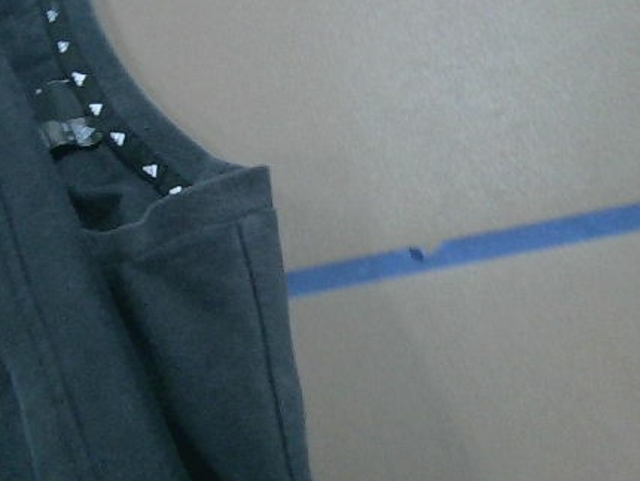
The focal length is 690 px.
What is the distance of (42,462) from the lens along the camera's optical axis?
195 mm

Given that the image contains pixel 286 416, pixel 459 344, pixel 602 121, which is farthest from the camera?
pixel 602 121

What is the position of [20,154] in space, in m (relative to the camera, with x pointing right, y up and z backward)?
(-0.106, 0.031, -0.237)

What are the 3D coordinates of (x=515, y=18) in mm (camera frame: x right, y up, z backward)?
(76, 87, -275)

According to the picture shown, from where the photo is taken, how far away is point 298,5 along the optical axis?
0.288 meters

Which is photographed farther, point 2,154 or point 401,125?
point 401,125

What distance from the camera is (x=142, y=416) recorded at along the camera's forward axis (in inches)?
7.72

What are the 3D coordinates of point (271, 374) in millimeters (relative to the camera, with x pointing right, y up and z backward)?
(-15, -41, -208)

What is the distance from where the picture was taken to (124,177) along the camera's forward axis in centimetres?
25.4

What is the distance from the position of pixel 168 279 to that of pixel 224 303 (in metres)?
0.020

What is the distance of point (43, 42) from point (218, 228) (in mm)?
134

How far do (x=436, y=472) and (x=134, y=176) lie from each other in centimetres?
14.7

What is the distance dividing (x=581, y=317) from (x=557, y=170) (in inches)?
2.10

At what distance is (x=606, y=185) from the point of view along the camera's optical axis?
0.797 ft

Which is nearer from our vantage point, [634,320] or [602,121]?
[634,320]

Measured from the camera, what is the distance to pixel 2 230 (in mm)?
219

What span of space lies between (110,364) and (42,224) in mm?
56

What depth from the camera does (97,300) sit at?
21.2 cm

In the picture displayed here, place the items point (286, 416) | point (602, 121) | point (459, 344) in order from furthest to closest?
point (602, 121) → point (459, 344) → point (286, 416)

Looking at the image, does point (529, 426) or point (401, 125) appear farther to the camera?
point (401, 125)

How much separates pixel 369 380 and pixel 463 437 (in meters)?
0.032

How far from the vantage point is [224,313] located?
0.702 feet

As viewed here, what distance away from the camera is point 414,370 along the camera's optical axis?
0.222m
